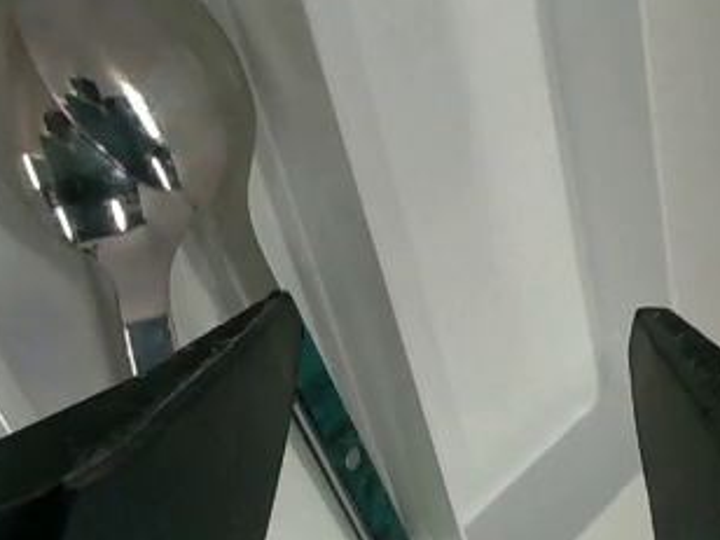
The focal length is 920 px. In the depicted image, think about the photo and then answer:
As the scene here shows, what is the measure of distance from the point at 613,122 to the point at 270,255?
11.8 centimetres

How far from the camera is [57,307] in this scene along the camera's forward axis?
20.2 centimetres

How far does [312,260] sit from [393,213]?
0.099ft

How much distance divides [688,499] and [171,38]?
0.136 metres

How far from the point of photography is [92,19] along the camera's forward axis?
0.180 m

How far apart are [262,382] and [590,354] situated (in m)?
0.216

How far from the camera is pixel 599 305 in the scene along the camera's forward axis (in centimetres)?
31.6

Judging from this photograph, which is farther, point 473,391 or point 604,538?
point 604,538

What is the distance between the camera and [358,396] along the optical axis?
0.848ft

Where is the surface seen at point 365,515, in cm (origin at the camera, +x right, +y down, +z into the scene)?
(0.2, 7.0, 26.7)

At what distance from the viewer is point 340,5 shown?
0.223m

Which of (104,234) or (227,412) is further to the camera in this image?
(104,234)

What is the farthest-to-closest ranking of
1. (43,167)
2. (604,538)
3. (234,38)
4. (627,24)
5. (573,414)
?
1. (604,538)
2. (573,414)
3. (627,24)
4. (234,38)
5. (43,167)

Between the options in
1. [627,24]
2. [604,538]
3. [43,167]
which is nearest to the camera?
[43,167]

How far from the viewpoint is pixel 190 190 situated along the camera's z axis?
0.652ft

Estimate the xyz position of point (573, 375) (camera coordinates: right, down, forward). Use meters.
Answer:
(0.078, 0.038, 0.327)

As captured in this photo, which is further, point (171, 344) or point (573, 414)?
point (573, 414)

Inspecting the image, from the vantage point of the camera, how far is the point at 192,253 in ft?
0.714

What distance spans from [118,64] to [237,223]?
0.152 feet

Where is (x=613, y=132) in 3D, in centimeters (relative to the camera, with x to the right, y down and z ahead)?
(7.9, -4.3, 27.7)

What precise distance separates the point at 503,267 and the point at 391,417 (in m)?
0.062

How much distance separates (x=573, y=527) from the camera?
29.6cm

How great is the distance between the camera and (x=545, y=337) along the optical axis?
1.018 ft
